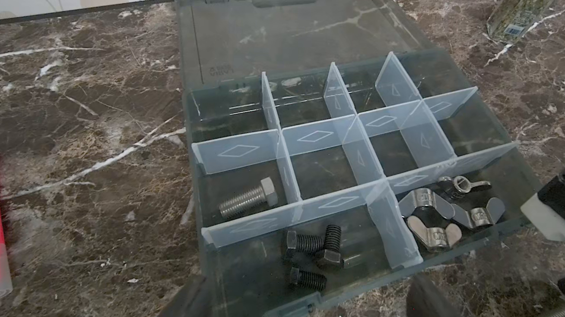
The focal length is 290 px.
- Between the grey organizer box at (353, 131) and the steel screw at (310, 280), which lies closer to the gripper fingers?
= steel screw
- Give me the side offset to the nut at (267, 183), measured from the fingertips. Answer in meters.
= left by 0.034
- Tell me how far the end effector's fingertips are from the silver screw at (244, 201). Answer in meters. Digits only.
= 0.171
